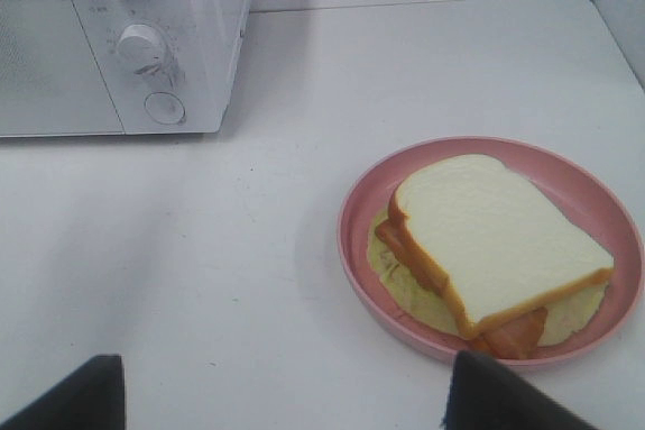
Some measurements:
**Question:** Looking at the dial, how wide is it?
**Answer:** Maybe 0.039 metres.

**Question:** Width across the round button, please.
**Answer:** 0.036 metres or so.

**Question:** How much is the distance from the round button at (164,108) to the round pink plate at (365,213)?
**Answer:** My estimate is 0.210 metres.

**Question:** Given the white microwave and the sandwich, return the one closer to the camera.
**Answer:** I'd say the sandwich.

